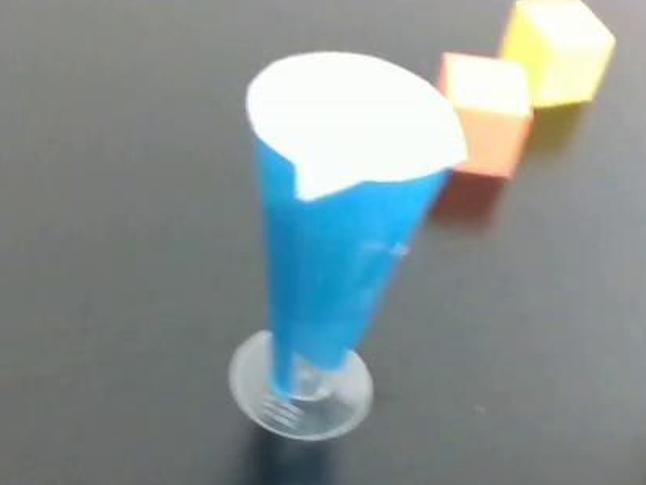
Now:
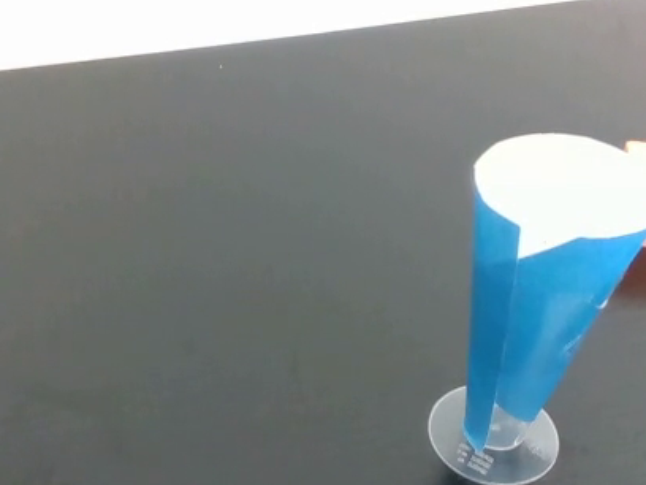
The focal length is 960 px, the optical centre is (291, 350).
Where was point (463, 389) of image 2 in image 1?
[268, 335]
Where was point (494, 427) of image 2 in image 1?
[303, 375]
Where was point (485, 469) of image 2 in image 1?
[292, 422]
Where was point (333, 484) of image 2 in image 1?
[126, 446]
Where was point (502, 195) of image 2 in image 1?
[277, 129]
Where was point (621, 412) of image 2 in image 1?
[436, 352]
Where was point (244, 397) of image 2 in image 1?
[29, 351]
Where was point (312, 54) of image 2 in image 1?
out of view
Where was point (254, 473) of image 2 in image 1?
[37, 438]
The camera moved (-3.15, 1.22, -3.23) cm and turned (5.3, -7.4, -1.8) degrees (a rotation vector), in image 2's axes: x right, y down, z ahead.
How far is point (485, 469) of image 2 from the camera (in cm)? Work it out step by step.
Same point in image 1: (292, 422)
Lens distortion: small
Corrected for the turn = (292, 422) rotated by (-5.3, 7.4, 1.8) degrees = (414, 515)
Parallax in x = 414 - 485 = -71 px
Pixels from centre = 414 - 291 = 123 px
Depth = (focal length * move right - pixels from centre * move ahead) / parallax = (960 * (-3.15) - 123 * (-3.23)) / (-71) = (-3024 - (-397.29)) / (-71) = -2626.71 / (-71) = 37.0 cm
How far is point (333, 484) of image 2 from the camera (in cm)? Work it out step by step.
Same point in image 1: (126, 446)
Lens distortion: small
Corrected for the turn = (126, 446) rotated by (-5.3, 7.4, 1.8) degrees = (246, 532)
Parallax in x = 246 - 333 = -87 px
Pixels from centre = 246 - 291 = -45 px
Depth = (focal length * move right - pixels from centre * move ahead) / parallax = (960 * (-3.15) - (-45) * (-3.23)) / (-87) = (-3024 - 145.35) / (-87) = -3169.35 / (-87) = 36.4 cm
